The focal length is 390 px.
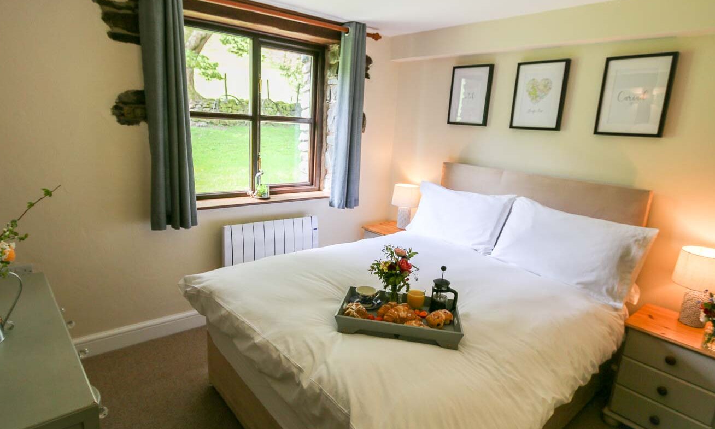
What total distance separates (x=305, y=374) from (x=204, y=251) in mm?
1777

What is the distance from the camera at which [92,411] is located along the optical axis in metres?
1.06

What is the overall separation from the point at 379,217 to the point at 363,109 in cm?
106

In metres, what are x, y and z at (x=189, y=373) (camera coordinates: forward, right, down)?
(2.32, -1.00, 0.95)

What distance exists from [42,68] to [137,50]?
48 cm

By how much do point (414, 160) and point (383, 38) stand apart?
3.63 feet

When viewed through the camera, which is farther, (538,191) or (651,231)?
(538,191)

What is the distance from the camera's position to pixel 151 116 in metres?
2.28

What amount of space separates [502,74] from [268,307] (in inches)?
94.3

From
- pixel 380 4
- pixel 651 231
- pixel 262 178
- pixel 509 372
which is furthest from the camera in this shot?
pixel 262 178

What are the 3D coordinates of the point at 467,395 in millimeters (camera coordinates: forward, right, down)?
(1240, 344, 570)

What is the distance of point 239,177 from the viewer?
122 inches

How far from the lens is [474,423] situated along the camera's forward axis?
46.2 inches

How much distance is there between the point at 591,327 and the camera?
1839 mm

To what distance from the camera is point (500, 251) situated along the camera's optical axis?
2518mm

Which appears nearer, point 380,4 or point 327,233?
point 380,4

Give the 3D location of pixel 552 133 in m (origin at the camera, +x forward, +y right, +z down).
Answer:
(2.71, 1.33, -0.56)

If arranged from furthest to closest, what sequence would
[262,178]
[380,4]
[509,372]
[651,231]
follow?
[262,178], [380,4], [651,231], [509,372]

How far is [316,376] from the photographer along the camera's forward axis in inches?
50.3

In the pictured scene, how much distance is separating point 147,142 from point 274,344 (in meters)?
1.66

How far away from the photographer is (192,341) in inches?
105

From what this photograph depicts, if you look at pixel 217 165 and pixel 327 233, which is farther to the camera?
pixel 327 233

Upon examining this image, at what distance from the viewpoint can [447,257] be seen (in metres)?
2.48
